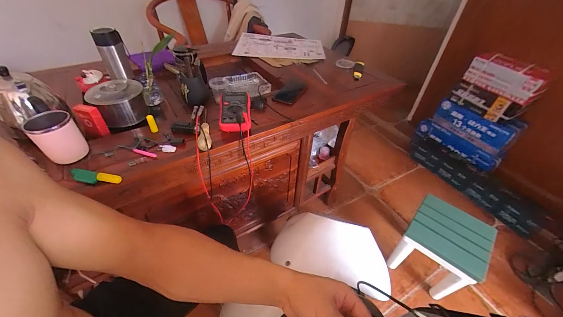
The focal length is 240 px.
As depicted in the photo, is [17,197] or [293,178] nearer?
[17,197]

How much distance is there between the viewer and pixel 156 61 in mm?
955

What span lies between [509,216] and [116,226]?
1.693 m

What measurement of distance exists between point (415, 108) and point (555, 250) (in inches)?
45.70

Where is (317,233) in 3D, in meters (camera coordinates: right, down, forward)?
(0.098, 0.202, 0.642)

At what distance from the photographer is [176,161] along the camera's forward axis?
1.891 ft

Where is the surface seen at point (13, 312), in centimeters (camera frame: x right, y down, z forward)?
(-20.5, 11.8, 18.3)

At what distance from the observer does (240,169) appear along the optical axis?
2.666 feet

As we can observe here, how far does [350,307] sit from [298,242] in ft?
1.174

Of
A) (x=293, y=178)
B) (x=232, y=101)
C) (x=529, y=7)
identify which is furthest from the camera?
(x=529, y=7)

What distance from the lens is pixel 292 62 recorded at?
1037mm

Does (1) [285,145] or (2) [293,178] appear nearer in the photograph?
(1) [285,145]

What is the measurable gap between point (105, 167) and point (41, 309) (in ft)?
1.312

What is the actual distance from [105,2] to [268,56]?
69.2cm

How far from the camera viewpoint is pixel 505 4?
4.131 ft

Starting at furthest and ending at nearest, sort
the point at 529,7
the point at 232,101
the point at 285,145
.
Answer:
the point at 529,7 > the point at 285,145 > the point at 232,101

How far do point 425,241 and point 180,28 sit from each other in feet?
6.001

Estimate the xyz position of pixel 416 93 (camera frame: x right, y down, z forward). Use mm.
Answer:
(1045, -505, 1843)

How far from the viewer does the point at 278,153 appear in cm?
85.9

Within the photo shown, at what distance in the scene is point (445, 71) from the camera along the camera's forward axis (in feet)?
5.381

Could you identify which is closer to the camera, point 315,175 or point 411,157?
point 315,175

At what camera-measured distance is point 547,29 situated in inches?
49.38

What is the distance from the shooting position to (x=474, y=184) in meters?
1.362
